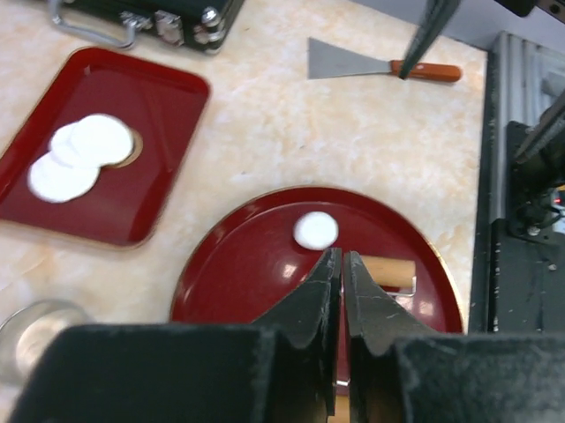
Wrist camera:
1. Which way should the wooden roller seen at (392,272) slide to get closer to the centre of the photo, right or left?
Left
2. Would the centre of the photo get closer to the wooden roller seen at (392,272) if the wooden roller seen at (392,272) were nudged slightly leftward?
Yes
